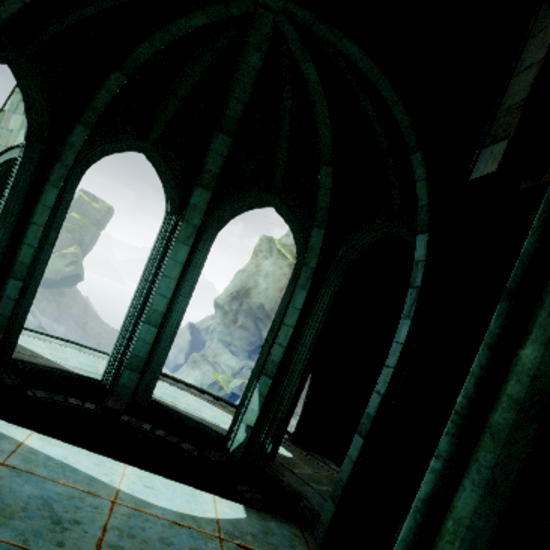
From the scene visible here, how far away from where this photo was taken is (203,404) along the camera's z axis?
1374 cm

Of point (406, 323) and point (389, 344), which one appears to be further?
point (389, 344)

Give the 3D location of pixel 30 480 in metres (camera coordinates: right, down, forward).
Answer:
(-3.29, 2.76, 5.93)

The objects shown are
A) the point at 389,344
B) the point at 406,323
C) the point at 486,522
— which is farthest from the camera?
the point at 389,344

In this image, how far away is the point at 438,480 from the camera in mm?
2598

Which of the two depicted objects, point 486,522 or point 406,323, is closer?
point 486,522

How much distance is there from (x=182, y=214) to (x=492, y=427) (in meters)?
9.91

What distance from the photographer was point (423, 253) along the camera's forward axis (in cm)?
809

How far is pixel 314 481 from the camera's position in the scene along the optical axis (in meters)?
10.9

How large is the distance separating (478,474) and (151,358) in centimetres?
1002

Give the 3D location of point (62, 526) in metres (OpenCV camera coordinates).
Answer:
(-2.53, 3.00, 5.24)

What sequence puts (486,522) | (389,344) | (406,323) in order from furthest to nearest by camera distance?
1. (389,344)
2. (406,323)
3. (486,522)

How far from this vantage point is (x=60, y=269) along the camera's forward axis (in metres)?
71.7

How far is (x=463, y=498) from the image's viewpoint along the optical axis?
239cm

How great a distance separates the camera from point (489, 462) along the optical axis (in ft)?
7.70

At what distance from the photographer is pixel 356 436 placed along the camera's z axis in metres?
8.03

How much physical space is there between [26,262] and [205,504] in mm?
6221

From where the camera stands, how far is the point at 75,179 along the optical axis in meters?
10.6

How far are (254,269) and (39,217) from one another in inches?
1926

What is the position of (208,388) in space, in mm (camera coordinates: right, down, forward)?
(-6646, 11183, 45442)

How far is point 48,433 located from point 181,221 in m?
7.91

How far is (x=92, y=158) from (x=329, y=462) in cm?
1000
